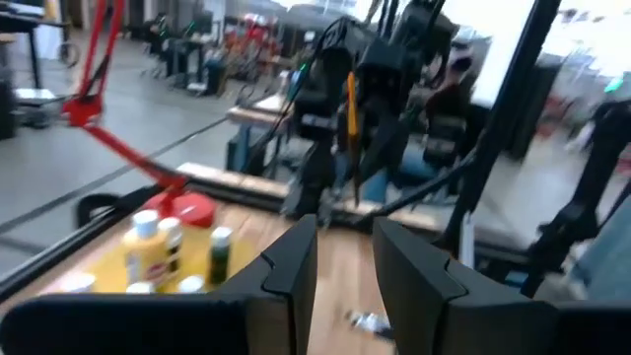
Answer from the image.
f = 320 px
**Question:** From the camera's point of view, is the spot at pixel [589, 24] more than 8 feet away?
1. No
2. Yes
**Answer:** 2

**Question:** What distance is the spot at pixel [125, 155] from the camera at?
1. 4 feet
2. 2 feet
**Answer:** 2

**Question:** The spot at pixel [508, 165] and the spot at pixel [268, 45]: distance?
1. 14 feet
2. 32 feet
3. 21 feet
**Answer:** 1

